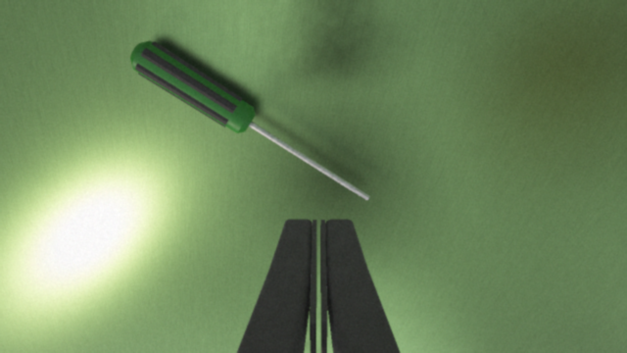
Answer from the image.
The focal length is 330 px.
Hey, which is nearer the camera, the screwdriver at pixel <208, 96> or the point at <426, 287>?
the screwdriver at pixel <208, 96>
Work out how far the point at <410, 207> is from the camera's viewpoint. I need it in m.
~0.209m
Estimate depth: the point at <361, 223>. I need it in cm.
~21.7cm
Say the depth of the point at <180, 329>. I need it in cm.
~28.5cm
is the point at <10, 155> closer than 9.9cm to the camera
no
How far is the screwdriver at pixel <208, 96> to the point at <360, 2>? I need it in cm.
~8.5cm
